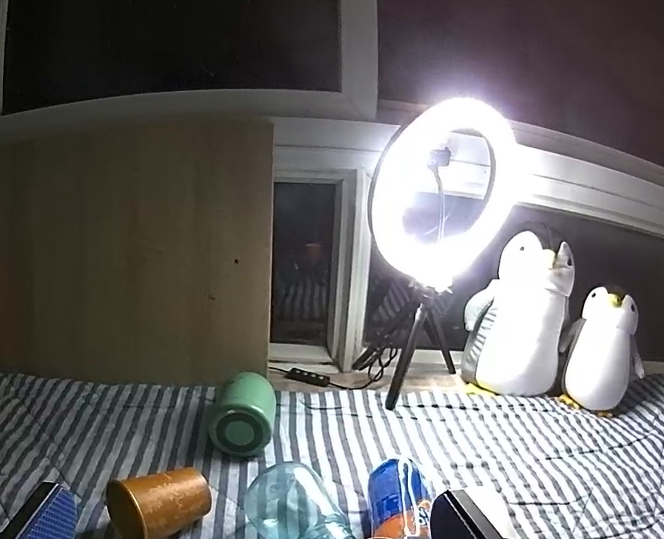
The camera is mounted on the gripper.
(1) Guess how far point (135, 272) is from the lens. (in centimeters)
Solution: About 67cm from the camera.
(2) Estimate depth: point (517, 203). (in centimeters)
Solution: Close to 79cm.
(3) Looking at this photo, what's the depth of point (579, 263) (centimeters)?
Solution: It's roughly 86cm from the lens.
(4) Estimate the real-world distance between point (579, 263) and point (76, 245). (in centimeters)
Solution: I get 95cm.
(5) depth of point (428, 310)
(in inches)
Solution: Somewhere near 30in.
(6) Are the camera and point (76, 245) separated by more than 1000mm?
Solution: No.
